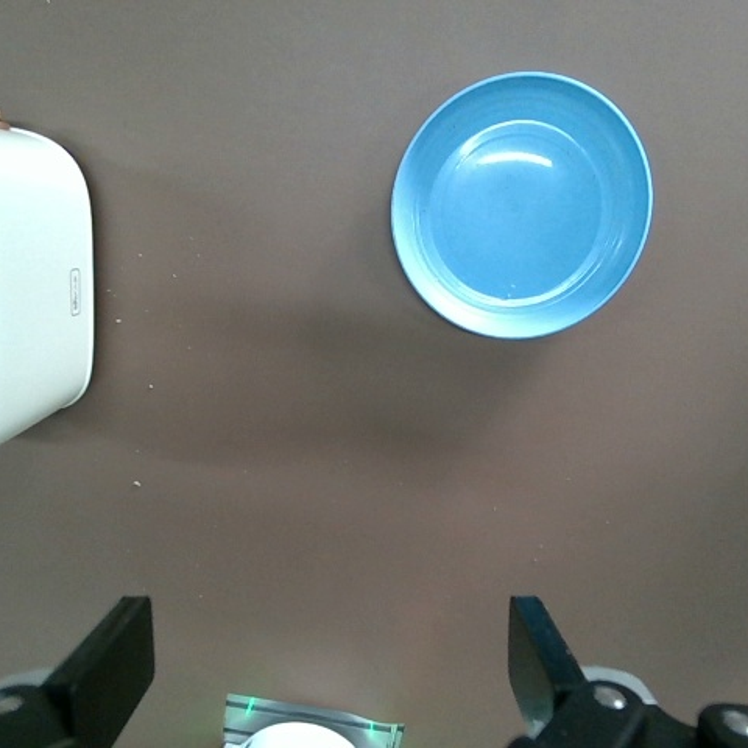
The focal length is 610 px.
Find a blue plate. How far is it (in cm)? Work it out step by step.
Pixel: (524, 190)
Edge pixels: (426, 300), (617, 110)
Apparent size = √((617 - 426)² + (300 - 110)²) = 269 px
Real size ≈ 19.7 cm
Distance from the camera = focal length × real size / apparent size = 610 × 19.7 / 269 = 44.7 cm
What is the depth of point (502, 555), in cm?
58.3
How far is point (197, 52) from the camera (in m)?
0.46
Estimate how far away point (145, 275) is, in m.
0.52
